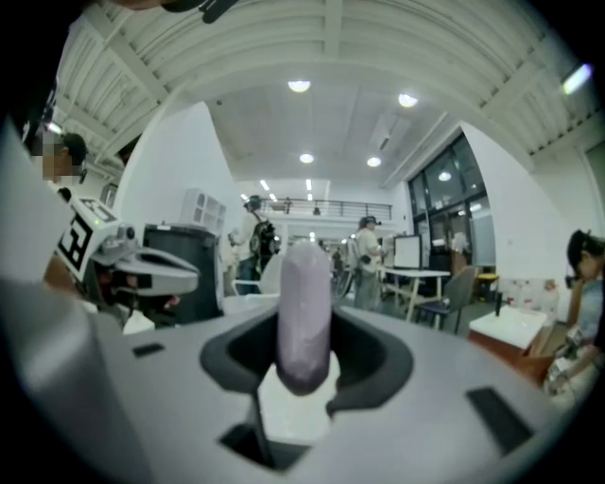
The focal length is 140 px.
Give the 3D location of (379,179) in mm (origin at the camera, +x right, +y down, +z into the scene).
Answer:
(3636, -3011, 6442)

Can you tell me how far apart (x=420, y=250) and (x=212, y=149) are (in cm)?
423.3

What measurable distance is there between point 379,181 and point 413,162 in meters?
2.178

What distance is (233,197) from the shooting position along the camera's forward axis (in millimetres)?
3759

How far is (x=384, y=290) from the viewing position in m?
2.973

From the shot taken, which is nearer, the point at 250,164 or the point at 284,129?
the point at 284,129

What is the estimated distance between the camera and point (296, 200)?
6.810 metres

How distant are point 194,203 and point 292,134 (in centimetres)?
447.8

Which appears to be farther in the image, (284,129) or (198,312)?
(284,129)

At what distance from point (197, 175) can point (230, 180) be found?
1.438m

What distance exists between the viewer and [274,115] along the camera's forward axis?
3777 mm

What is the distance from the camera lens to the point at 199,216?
211.0 cm

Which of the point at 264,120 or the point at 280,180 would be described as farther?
the point at 280,180

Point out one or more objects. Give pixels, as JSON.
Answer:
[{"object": "soap", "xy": [304, 312]}]

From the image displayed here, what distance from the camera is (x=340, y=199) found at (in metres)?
6.637

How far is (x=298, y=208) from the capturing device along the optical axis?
6873 millimetres

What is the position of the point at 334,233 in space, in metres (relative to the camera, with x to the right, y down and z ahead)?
(1.226, -0.201, 6.535)

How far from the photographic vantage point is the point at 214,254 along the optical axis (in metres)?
1.159
